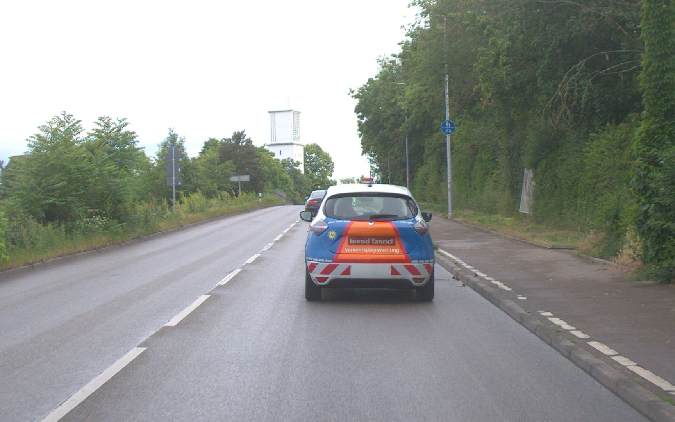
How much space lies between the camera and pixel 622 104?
33.8 metres

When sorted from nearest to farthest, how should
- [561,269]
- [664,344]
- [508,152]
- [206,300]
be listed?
1. [664,344]
2. [206,300]
3. [561,269]
4. [508,152]

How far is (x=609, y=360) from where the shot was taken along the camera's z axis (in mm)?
11136

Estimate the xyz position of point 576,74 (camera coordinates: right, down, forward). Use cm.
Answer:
(623, -352, 3485)

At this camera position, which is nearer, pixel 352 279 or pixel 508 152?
pixel 352 279

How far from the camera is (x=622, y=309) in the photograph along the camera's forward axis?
50.0 feet

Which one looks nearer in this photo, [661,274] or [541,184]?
[661,274]

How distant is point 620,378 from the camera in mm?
10181

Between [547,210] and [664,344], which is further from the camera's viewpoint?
[547,210]

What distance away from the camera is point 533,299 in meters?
16.8

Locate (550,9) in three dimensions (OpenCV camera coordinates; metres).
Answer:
(5.65, -5.32, 35.53)

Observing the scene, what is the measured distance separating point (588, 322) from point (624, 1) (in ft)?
60.4

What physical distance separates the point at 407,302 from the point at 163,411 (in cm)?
794

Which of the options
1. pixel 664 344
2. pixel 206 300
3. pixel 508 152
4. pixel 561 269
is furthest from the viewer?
pixel 508 152

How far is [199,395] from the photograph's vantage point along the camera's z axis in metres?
9.77

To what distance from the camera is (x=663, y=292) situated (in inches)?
679

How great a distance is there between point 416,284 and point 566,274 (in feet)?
18.0

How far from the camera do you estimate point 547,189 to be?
41684 millimetres

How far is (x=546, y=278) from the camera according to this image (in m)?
20.5

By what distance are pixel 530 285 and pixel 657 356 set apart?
25.1 ft

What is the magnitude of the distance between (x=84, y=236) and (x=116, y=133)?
235 inches

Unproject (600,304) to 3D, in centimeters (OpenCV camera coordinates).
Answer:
(313, 111, 1590)

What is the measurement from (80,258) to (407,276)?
1291 cm
